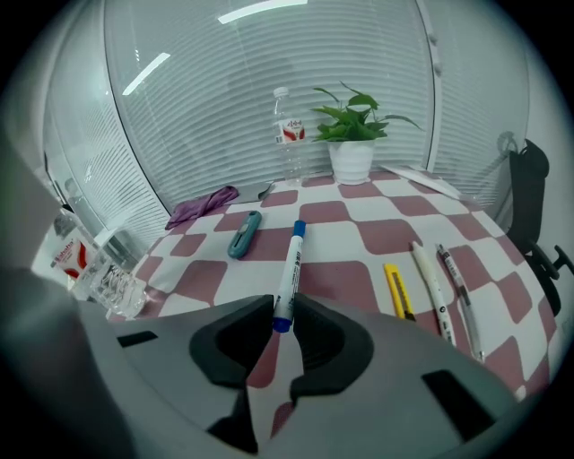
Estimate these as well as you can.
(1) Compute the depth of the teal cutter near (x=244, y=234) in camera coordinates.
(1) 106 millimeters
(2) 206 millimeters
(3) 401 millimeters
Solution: (2) 206 millimeters
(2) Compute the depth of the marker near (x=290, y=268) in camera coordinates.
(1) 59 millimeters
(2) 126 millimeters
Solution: (2) 126 millimeters
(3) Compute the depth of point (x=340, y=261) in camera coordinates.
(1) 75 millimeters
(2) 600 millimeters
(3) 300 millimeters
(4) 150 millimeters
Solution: (4) 150 millimeters
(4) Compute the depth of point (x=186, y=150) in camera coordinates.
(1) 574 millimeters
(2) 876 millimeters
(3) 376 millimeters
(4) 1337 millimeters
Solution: (3) 376 millimeters
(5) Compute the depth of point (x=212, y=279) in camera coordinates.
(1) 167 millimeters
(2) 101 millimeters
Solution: (1) 167 millimeters
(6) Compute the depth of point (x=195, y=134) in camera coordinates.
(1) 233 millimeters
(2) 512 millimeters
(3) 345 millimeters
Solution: (3) 345 millimeters
